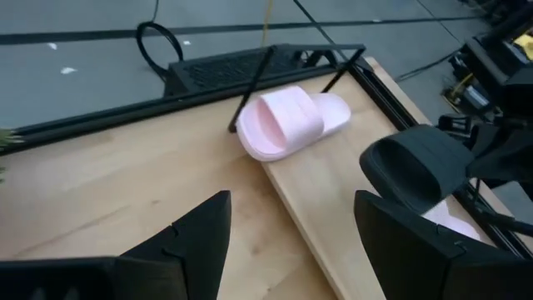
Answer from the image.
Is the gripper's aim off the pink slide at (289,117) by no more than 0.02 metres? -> No
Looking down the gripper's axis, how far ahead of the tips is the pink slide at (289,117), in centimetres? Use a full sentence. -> The pink slide at (289,117) lies ahead of the gripper tips, along the gripper axis, by 28.2 centimetres.
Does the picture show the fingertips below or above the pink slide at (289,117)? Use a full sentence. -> In the picture, the fingertips are below the pink slide at (289,117).
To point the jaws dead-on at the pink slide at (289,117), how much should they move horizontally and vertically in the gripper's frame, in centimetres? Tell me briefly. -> Move 1.8 centimetres right and 2.9 centimetres down.
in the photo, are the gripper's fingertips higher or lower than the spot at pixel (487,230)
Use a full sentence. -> The gripper's fingertips are higher in the photo.
